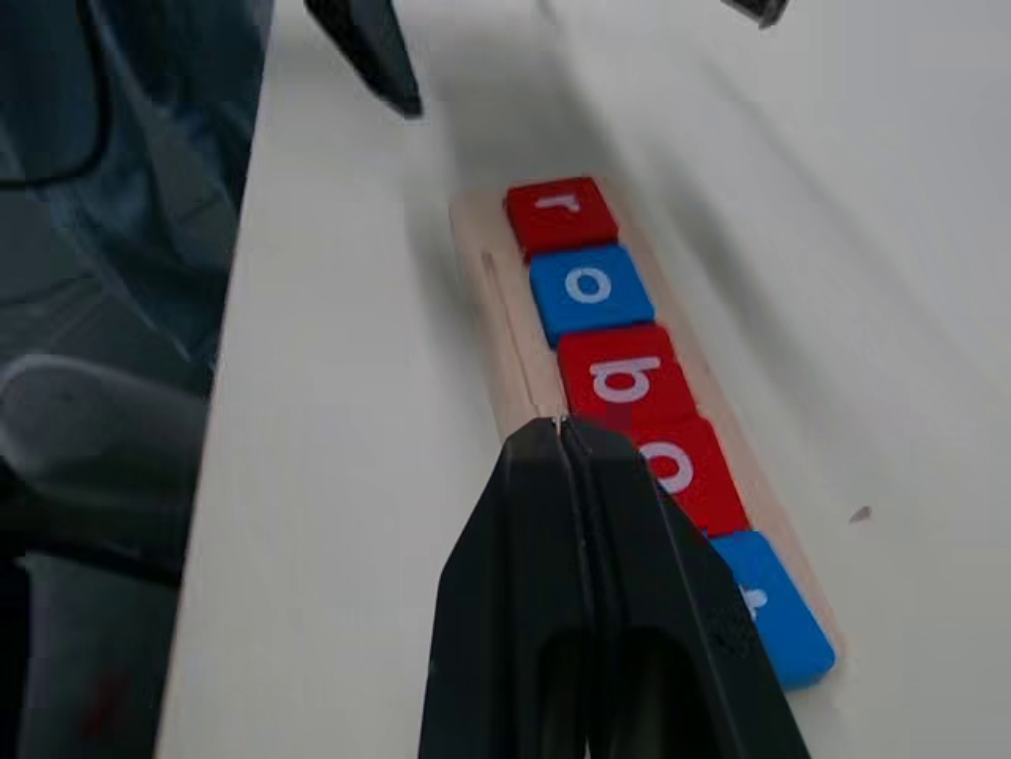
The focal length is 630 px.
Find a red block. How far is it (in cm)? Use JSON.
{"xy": [563, 214], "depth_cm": 20.3}
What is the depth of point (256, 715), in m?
0.132
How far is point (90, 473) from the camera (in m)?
0.319
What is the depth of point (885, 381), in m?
0.176
